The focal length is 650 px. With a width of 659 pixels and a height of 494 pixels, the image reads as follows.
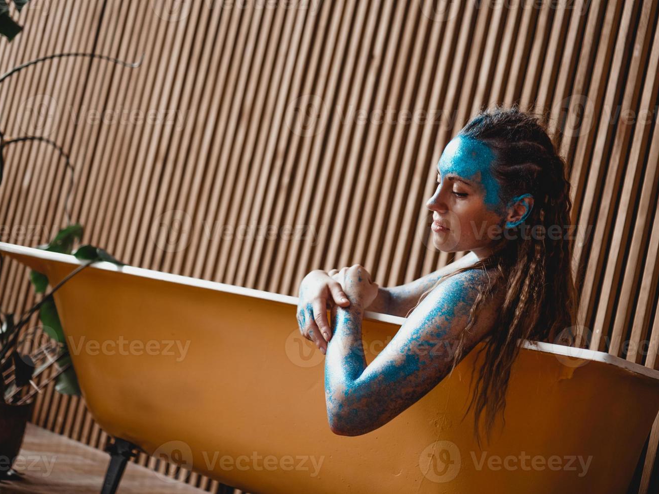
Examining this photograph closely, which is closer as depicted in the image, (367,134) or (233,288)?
(233,288)

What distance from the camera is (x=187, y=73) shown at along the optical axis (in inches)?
128

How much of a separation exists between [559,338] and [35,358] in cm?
247

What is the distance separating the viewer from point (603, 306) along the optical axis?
2.07 metres

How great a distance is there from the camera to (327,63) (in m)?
2.86

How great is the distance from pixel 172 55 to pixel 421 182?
1.55 metres

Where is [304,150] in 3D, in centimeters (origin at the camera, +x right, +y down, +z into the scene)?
(-11, -42, 285)

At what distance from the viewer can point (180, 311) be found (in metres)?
1.71

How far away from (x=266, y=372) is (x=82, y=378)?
701 millimetres

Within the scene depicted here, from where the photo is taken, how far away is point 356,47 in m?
2.81

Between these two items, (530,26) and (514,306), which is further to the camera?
(530,26)

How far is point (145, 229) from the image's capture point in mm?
3202

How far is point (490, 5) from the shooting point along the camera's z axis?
2.52 meters

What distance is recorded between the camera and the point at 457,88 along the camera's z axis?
254 cm

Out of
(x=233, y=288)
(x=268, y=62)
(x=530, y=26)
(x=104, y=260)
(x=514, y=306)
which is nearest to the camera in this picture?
(x=514, y=306)

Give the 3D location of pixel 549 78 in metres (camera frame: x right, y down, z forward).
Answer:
(0.79, -0.60, 2.31)

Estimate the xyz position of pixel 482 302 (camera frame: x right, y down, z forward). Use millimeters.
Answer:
(285, 104, 1206)

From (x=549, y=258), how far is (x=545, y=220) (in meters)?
0.08

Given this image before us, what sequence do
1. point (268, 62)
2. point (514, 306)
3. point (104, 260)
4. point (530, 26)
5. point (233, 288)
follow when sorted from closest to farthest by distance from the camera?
point (514, 306) → point (233, 288) → point (104, 260) → point (530, 26) → point (268, 62)

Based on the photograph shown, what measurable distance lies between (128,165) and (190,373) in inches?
74.9

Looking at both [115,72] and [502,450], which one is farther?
[115,72]

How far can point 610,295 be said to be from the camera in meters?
2.07

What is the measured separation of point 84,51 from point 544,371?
320 cm
